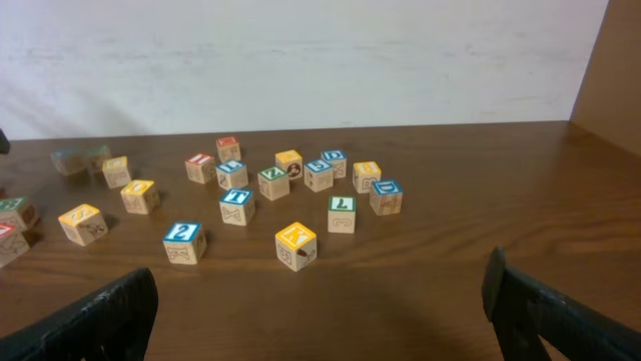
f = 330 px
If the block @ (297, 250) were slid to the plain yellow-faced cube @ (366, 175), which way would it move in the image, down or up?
up
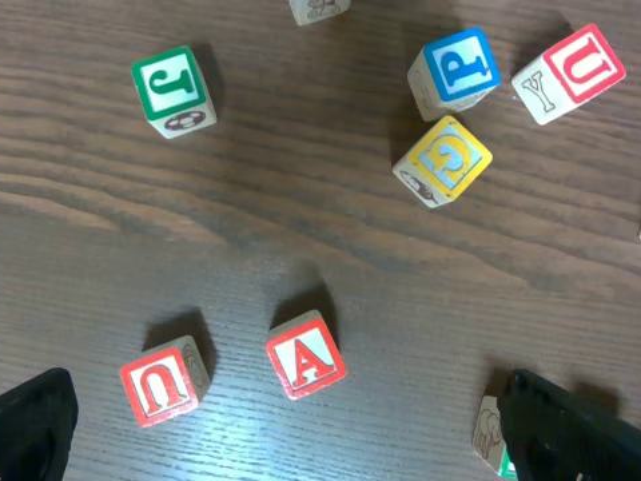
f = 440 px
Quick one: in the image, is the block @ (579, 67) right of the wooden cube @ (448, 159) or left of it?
right
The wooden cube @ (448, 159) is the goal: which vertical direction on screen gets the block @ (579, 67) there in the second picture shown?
down
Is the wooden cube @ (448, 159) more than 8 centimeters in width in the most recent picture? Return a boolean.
False
